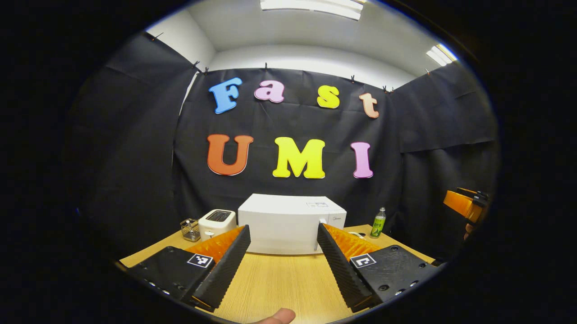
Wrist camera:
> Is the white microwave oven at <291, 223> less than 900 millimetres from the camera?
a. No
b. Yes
b
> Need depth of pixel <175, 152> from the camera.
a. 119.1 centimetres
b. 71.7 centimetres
b
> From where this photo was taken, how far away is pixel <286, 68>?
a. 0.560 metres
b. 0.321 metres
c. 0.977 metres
c
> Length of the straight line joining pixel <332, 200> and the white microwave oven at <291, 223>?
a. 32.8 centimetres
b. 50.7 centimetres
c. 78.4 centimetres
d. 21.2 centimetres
b
